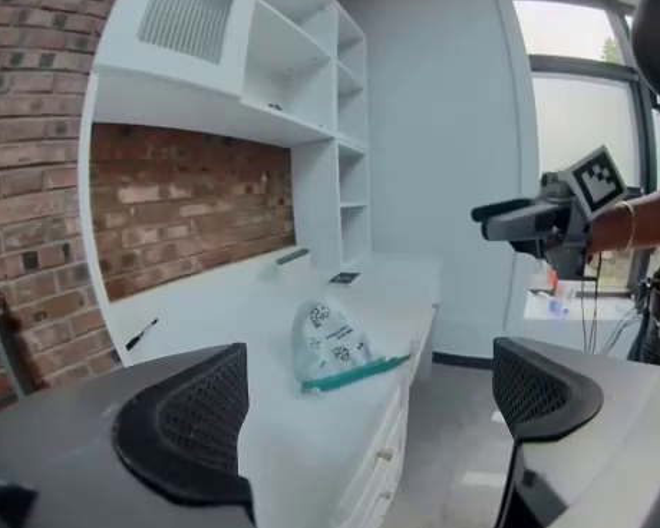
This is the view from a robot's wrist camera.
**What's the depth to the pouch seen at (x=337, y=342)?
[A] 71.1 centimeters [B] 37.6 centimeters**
[B]

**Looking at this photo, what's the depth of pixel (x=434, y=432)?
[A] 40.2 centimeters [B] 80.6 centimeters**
[B]

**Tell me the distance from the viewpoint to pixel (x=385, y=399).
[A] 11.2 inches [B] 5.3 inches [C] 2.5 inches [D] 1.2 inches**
[A]

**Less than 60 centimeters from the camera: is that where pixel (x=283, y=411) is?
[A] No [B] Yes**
[B]

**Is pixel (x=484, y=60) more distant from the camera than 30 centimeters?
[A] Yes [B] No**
[A]

